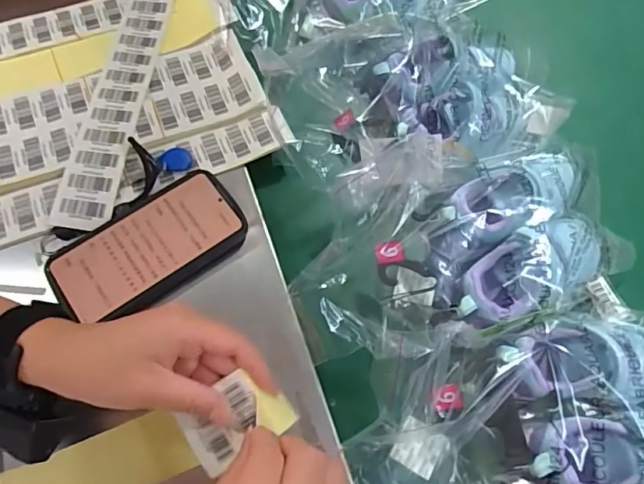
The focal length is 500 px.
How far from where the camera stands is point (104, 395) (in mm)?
308

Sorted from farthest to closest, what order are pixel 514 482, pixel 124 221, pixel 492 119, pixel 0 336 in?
pixel 492 119, pixel 124 221, pixel 514 482, pixel 0 336

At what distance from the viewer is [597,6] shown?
670mm

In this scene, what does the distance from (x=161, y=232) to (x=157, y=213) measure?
0.019 metres

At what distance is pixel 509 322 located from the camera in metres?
0.397

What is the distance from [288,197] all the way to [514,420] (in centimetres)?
28.2

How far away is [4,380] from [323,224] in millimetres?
283

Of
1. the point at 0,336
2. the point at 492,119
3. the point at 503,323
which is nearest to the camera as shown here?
the point at 0,336

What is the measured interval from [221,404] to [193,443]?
0.120ft

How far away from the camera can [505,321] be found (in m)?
0.398

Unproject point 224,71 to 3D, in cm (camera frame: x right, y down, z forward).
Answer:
(-10.1, -17.7, 51.6)

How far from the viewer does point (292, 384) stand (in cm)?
41.3

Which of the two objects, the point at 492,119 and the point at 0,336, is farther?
the point at 492,119

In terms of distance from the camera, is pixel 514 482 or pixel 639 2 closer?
pixel 514 482

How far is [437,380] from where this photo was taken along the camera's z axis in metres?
0.393

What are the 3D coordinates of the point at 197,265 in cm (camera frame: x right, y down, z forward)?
(-10.8, 2.1, 43.2)

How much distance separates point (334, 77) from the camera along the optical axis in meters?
0.526

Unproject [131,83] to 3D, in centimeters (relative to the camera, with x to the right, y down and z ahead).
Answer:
(-19.2, -15.9, 50.1)

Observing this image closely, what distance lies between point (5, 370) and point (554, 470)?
372 millimetres

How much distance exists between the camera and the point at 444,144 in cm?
46.4

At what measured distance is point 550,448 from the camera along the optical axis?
35.6 centimetres

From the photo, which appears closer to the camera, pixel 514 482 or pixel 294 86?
pixel 514 482

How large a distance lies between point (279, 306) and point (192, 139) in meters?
0.185
